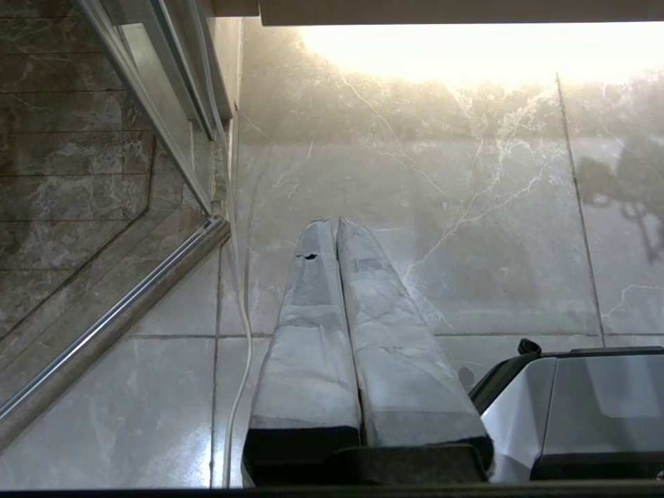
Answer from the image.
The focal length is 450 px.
Measure the straight-line distance from the floor at pixel column 473, row 243 to the surface at column 409, row 205.
Answer: 11.4 centimeters
Work out how far the surface at column 476, row 73 is from the camera's viewpoint.
Answer: 81.2 centimeters
What is the distance between the camera and the floor at pixel column 473, row 243?
Answer: 72.9 centimeters
How far from the camera would you say the surface at column 119, row 474 is?
Answer: 58.7 centimeters
Can you estimate how far the surface at column 119, row 474 is from the surface at column 1, row 425?
Answer: 16.8 centimeters
What's the distance from my viewpoint to the surface at column 146, row 208?
Answer: 68.2 centimeters
I need to know if the surface at column 591, row 277 is closer than 150 centimeters to the camera.
Answer: yes
Using depth, how far is the surface at column 609, row 333 from the surface at column 591, row 277?
Answer: 8.6 centimeters
